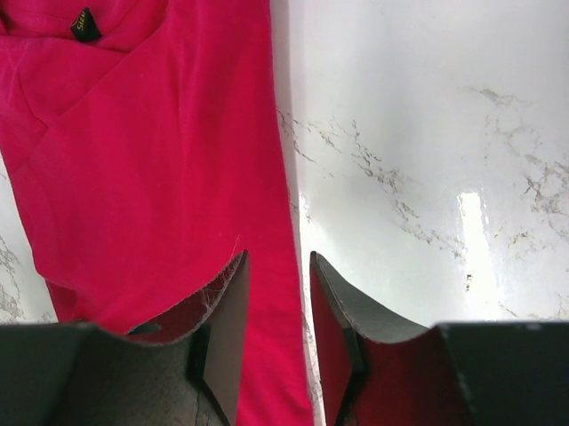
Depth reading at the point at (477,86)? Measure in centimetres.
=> Estimated at 14.9 cm.
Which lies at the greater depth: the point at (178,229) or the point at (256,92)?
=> The point at (178,229), by depth.
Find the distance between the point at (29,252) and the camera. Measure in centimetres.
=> The camera is 28.0 cm from the point at (29,252).
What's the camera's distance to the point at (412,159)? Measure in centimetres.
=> It's roughly 16.5 cm from the lens.
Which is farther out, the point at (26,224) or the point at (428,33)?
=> The point at (26,224) is more distant.
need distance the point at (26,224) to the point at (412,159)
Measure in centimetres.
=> Close to 27.2 cm.
